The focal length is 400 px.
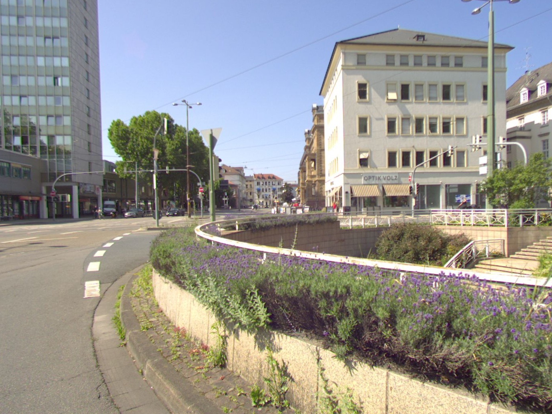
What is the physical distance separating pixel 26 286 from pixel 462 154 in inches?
1812

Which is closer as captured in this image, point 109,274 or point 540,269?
point 109,274

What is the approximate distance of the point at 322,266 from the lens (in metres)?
21.6

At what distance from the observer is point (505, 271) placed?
57.9 ft

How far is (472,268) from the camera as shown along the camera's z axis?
19.0 meters

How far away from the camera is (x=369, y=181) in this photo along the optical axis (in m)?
43.9

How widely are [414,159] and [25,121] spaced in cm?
5390

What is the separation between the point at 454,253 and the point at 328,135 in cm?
3993

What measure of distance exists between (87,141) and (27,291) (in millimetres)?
63210

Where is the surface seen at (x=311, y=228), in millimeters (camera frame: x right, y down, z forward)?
(1738, 1025, 19489)

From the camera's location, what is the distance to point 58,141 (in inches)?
2320

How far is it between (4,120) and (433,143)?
58.2 meters

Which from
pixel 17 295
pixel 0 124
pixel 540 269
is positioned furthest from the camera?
pixel 0 124

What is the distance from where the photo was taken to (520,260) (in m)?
19.3

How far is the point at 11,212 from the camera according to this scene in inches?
2083

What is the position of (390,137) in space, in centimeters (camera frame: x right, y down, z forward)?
(1275, -753, 4421)

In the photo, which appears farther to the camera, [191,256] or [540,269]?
[540,269]

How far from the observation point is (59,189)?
211ft

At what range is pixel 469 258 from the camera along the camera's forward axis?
19.2 metres

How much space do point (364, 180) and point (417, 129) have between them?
37.8 ft

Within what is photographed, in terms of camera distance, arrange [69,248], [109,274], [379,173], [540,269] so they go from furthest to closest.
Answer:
[379,173] > [540,269] > [69,248] > [109,274]

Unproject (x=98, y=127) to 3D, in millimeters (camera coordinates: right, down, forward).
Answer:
(-30472, -13278, 69724)

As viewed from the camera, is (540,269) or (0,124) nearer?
(540,269)
